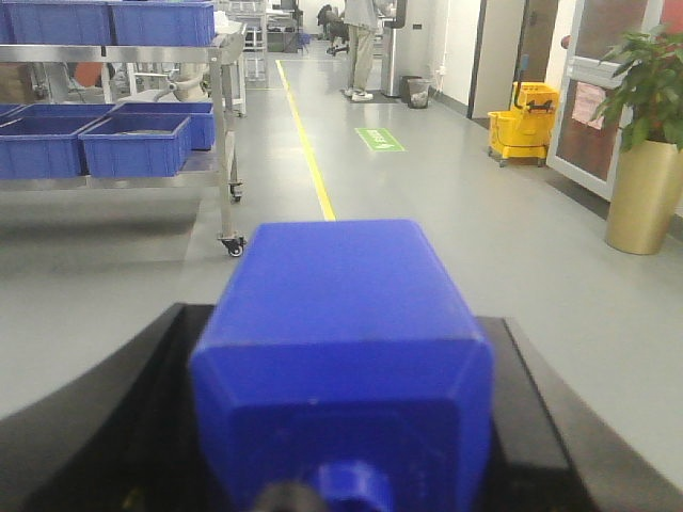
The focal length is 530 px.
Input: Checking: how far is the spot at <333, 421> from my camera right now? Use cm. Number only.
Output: 6.8
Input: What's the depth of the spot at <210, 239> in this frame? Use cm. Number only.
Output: 249.5
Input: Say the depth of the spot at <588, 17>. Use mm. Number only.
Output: 2902
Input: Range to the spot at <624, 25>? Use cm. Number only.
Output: 264.7
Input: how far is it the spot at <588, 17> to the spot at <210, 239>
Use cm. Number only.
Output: 235.9
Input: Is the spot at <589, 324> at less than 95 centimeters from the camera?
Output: no
